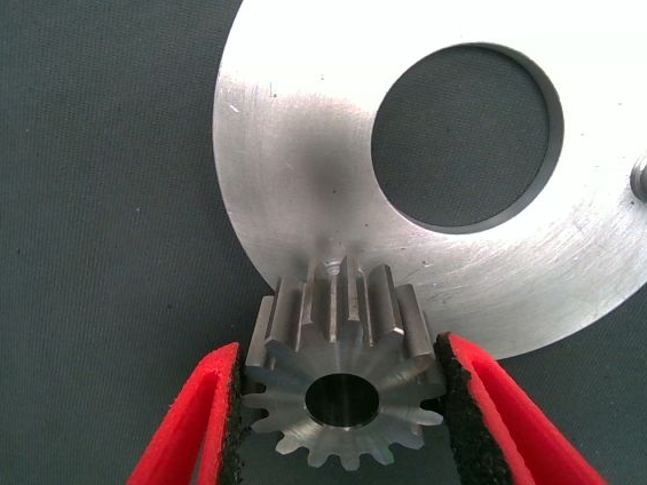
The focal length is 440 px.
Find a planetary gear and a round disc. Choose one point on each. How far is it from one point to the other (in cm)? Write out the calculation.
Planetary gear: pixel (342, 382), depth ≈ 9.4 cm
Round disc: pixel (308, 114), depth ≈ 11.7 cm
Difference in the image plane ≈ 6.4 cm
Depth difference = 11.7 − 9.4 = 2.3 cm
Distance = √(difference in the image plane² + depth difference²) = √(6.4² + 2.3²) = 6.8 cm
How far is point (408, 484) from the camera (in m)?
0.164
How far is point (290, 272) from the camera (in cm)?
13.2
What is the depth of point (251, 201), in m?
0.126
